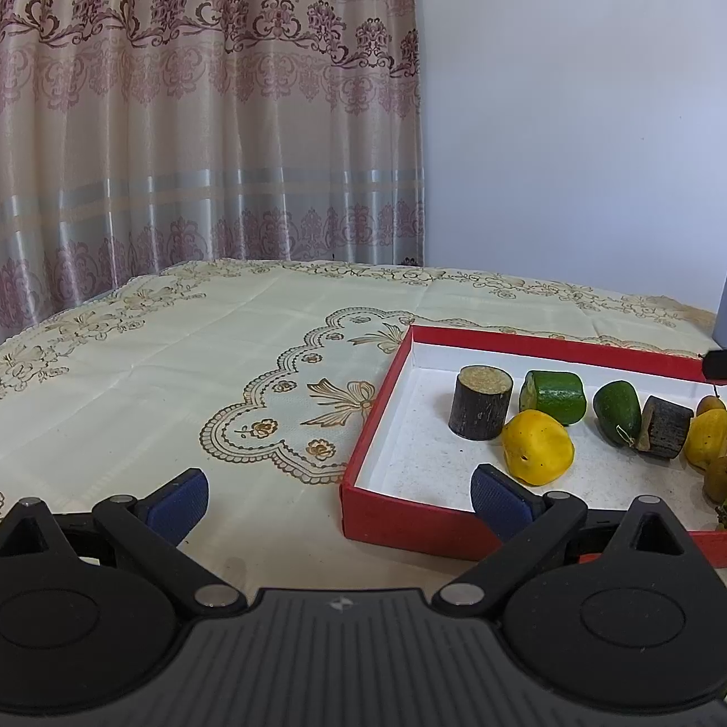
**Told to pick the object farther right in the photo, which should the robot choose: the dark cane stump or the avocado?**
the avocado

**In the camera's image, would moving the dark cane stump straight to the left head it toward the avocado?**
no

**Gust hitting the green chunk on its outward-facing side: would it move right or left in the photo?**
left

